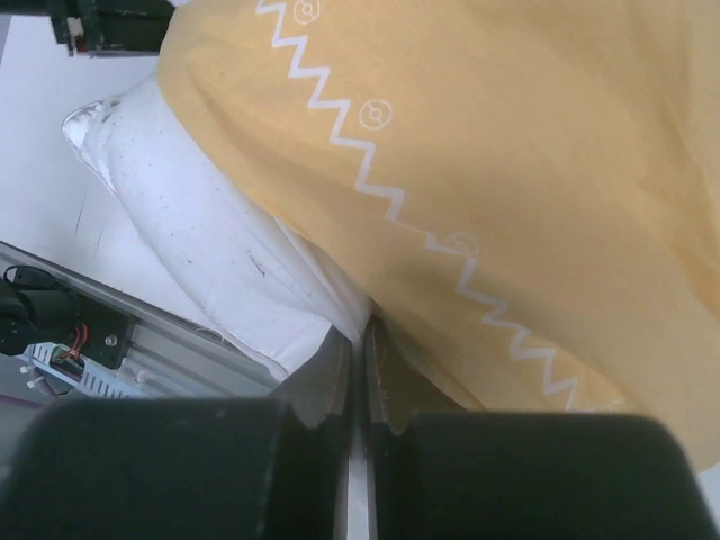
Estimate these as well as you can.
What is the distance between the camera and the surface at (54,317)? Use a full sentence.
Along the camera's viewing axis, the surface at (54,317) is 49.7 cm out.
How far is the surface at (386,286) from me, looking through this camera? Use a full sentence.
From the viewpoint of this photo, the surface at (386,286) is 14.0 cm away.
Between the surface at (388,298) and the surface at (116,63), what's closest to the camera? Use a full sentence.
For the surface at (388,298) versus the surface at (116,63), closer to the camera is the surface at (388,298).
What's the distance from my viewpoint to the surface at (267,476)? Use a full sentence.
The surface at (267,476) has a depth from the camera of 3.1 cm.
